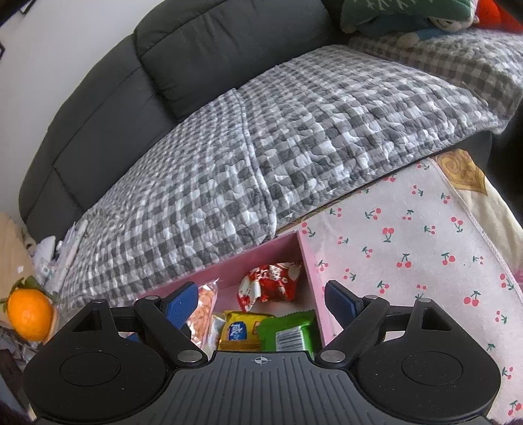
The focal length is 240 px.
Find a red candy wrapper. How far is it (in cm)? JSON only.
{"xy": [267, 282], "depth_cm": 22.5}
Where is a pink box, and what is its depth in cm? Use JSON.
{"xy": [289, 247], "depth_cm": 23.5}
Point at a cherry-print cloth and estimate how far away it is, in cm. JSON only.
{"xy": [404, 239], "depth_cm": 20.4}
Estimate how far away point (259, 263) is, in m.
0.248
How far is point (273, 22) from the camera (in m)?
0.474
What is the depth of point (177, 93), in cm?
59.9
